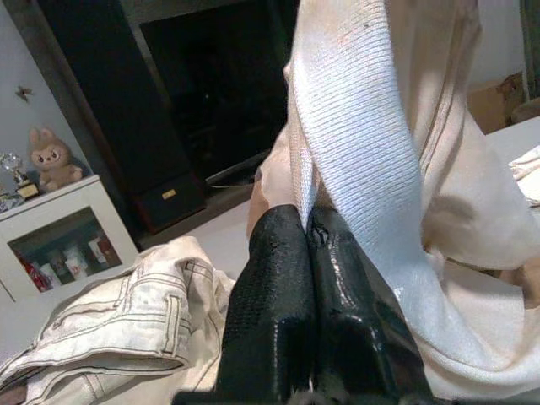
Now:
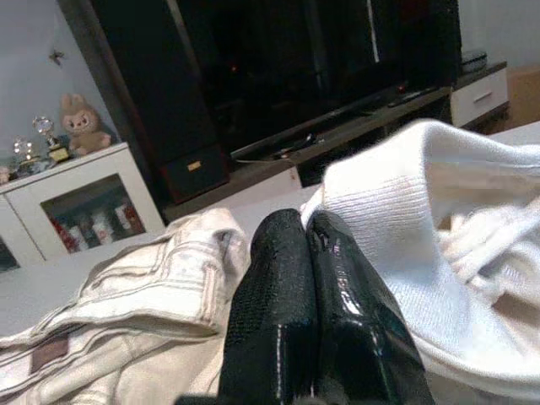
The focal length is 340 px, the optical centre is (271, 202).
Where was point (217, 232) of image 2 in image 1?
[179, 261]
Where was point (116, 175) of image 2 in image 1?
[89, 208]
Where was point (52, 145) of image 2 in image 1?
[21, 182]
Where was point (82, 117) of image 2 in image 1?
[51, 152]
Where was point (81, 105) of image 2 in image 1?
[50, 139]
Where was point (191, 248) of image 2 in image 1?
[154, 279]
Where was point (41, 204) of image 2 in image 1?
[9, 244]
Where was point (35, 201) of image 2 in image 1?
[2, 240]
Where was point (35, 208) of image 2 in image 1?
[2, 248]
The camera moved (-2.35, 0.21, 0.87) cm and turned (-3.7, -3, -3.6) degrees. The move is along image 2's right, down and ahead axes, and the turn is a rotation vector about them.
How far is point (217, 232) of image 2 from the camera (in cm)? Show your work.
In image 1: (179, 261)
Lens distortion: small
Without the rotation = (179, 261) rotated by (3.7, 3, 3.6) degrees = (196, 233)
Shift in x = 196 - 217 = -21 px
Pixels from centre = 196 - 271 = -75 px
Depth = (focal length * move right - pixels from centre * move ahead) / shift = (340 * (-2.35) - (-75) * 0.87) / (-21) = (-799 - (-65.25)) / (-21) = -733.75 / (-21) = 34.9 cm
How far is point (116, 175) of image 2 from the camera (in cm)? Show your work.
In image 1: (89, 208)
Lens distortion: small
Without the rotation = (89, 208) rotated by (3.7, 3, 3.6) degrees = (112, 176)
Shift in x = 112 - 116 = -4 px, too small to triangulate
Depth ~ 115.9 cm
